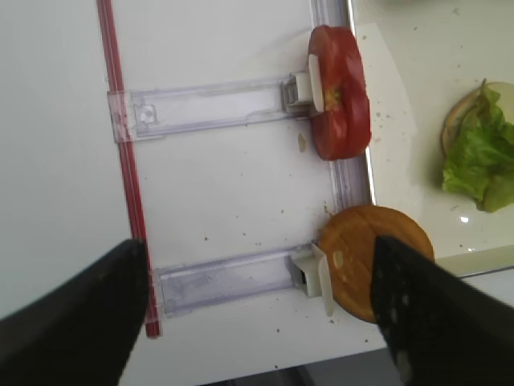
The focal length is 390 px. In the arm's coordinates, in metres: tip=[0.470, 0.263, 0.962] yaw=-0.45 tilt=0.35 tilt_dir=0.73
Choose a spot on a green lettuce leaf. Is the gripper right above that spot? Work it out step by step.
Green lettuce leaf: pixel (482, 157)
Going straight down, the gripper lands at: (223, 195)
Error right in the picture ≈ 0.190 m
Error up in the picture ≈ 0.031 m
Picture right, in the arm's axes = (cos(yaw), sin(yaw)) = (cos(-0.45), sin(-0.45)) = (0.900, -0.435)
Picture up, in the arm's axes = (-sin(yaw), cos(yaw)) = (0.435, 0.900)
Move = error right · picture right + error up · picture up = 0.190 · (0.900, -0.435) + 0.031 · (0.435, 0.900) = (0.184, -0.055) m
Target = tip + move = (0.470, 0.263) + (0.184, -0.055) = (0.654, 0.208) m
Length of the move = √(0.184² + (-0.055)²) = 0.192 m
Lined up (within 0.02 m)? 0.192 ≥ 0.02, so no
